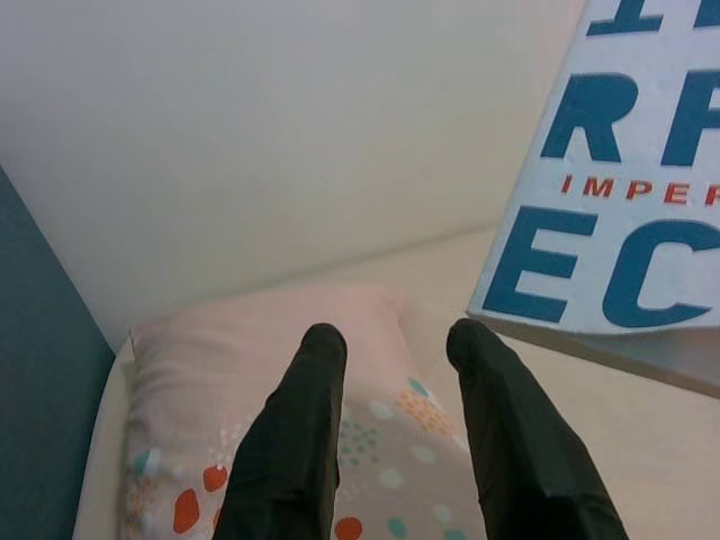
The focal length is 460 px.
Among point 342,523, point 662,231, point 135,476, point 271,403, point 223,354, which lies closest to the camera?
point 271,403

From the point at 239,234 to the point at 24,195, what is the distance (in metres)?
0.321

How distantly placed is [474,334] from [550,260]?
68mm

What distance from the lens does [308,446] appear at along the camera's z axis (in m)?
0.067

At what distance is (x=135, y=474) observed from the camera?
1.520 ft

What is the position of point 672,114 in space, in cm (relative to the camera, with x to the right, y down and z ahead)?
(10.5, -5.3, 15.4)

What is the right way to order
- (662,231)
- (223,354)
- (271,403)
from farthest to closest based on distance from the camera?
(223,354) > (662,231) > (271,403)

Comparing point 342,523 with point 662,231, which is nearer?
point 662,231

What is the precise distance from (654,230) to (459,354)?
0.285 ft

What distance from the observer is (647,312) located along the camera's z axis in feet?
0.424

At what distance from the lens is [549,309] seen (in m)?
0.141

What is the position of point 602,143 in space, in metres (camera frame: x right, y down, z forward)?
(0.085, -0.045, 0.161)

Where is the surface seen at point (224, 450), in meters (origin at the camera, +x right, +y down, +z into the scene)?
(-0.135, 0.178, 0.451)

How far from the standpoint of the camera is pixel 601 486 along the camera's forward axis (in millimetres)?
63

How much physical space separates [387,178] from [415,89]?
166 mm

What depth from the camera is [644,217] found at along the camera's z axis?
0.143m

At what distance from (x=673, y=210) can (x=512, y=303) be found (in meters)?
0.056

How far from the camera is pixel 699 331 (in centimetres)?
12.3

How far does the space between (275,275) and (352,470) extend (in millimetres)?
564

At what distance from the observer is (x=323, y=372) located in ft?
0.275

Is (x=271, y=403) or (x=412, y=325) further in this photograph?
(x=412, y=325)

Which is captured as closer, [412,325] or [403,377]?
[403,377]

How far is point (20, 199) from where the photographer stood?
0.666m
